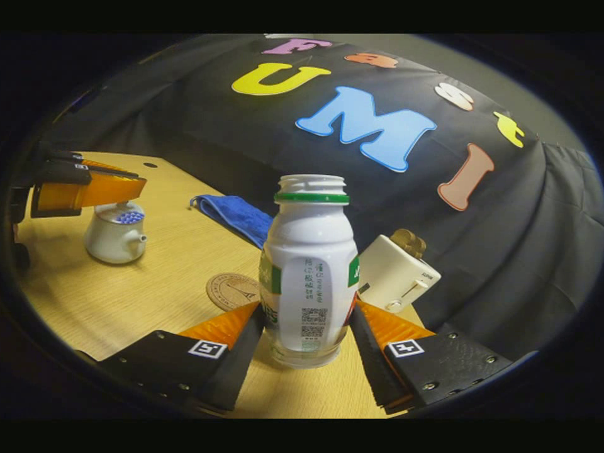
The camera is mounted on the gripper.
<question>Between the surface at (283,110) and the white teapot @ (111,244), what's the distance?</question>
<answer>About 0.629 meters</answer>
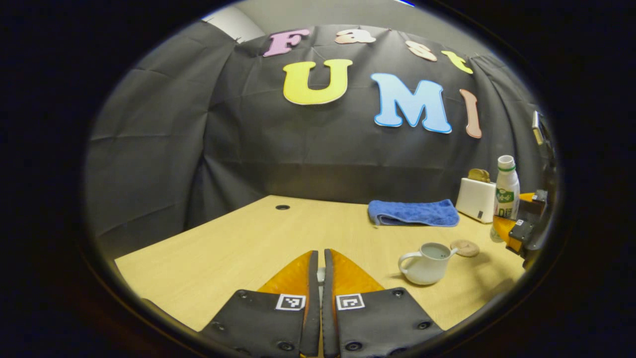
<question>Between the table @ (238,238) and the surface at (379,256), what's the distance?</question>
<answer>About 0.354 meters</answer>
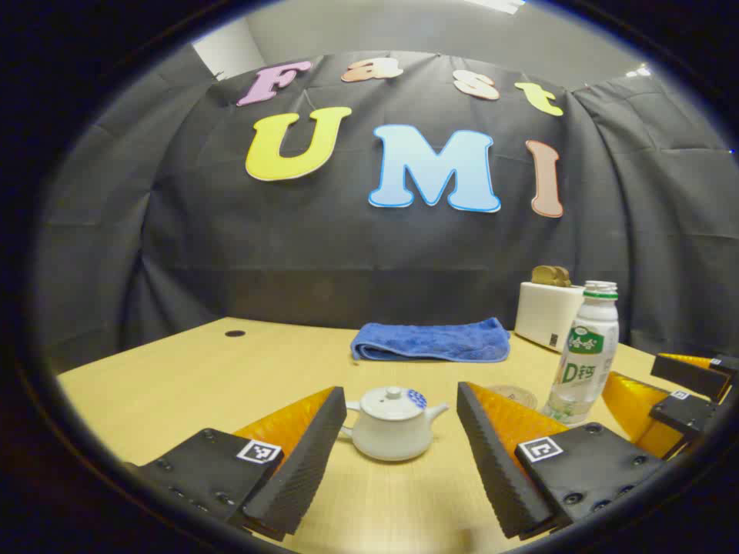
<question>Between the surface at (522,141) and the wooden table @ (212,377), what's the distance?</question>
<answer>About 1.123 meters</answer>
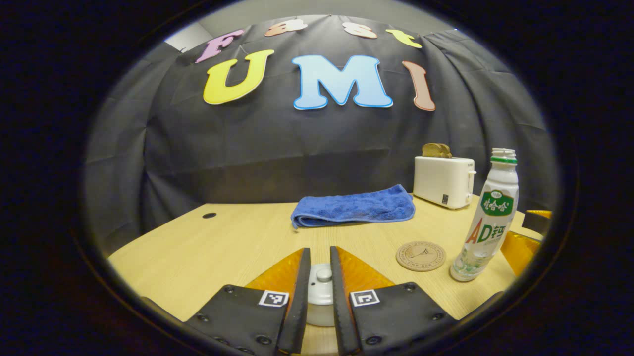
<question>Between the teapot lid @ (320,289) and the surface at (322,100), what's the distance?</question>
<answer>About 0.610 meters</answer>
